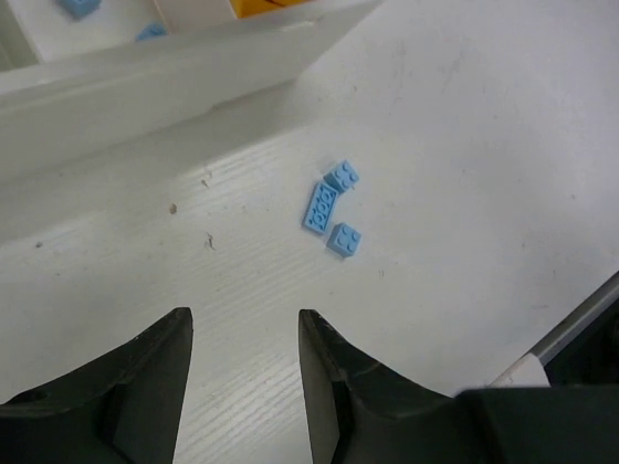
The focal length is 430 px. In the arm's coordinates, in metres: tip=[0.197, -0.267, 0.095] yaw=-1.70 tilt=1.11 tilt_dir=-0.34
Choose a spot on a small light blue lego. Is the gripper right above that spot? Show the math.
Small light blue lego: at (323, 201)
Going straight down, the gripper lands at: (190, 330)
Error right in the picture ~ 0.082 m
Error up in the picture ~ 0.081 m
Picture right, in the arm's axes = (cos(yaw), sin(yaw)) = (cos(-1.70), sin(-1.70)) = (-0.129, -0.992)
Picture up, in the arm's axes = (-sin(yaw), cos(yaw)) = (0.992, -0.129)
Move = error right * picture right + error up * picture up = 0.082 * (-0.129, -0.992) + 0.081 * (0.992, -0.129) = (0.070, -0.092) m
Target = tip + move = (0.197, -0.267) + (0.070, -0.092) = (0.267, -0.359) m
Length of the move = sqrt(0.070**2 + (-0.092)**2) = 0.116 m
Lined up (within 0.02 m)? 0.116 >= 0.02, so no
